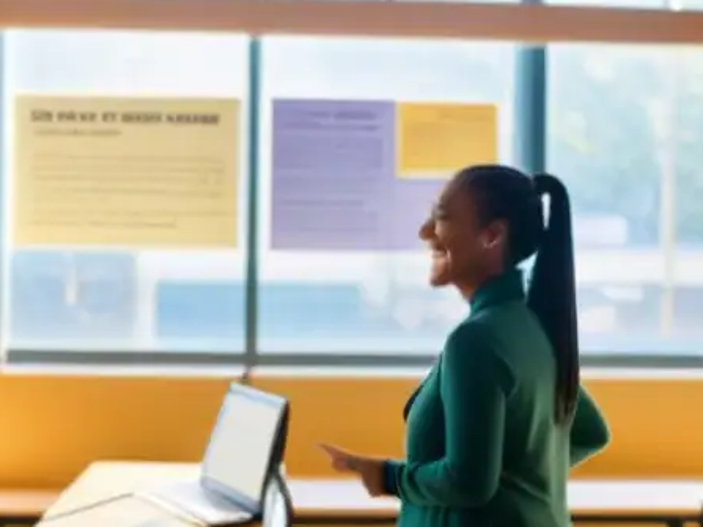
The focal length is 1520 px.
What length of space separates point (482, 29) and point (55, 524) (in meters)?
2.28

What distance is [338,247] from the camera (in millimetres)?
5089

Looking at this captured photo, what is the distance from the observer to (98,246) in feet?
16.6

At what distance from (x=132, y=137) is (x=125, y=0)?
1.46ft

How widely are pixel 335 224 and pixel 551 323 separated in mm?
2413

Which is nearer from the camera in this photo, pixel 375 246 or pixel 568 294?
pixel 568 294

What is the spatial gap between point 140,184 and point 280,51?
65 centimetres

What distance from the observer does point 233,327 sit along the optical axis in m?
5.15

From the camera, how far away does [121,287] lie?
5.14 m

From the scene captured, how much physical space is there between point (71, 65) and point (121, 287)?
756 millimetres

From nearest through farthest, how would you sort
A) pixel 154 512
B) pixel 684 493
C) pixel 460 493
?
pixel 460 493 → pixel 154 512 → pixel 684 493

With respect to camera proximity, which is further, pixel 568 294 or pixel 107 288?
pixel 107 288

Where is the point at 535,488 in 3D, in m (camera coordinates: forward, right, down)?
(2.61, 0.32, 0.39)

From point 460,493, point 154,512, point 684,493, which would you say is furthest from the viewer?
point 684,493

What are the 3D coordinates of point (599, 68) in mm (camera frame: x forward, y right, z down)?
(5165, 849, -666)

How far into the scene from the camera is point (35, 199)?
504 cm

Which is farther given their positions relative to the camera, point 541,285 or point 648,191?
point 648,191

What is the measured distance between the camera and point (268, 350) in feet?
16.9

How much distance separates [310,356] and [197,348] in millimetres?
385

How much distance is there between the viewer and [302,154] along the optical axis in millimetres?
5065

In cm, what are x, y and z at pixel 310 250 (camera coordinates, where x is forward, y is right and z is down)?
(510, -14, -4)

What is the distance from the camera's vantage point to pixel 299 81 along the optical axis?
5.09m

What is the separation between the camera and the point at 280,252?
511 cm
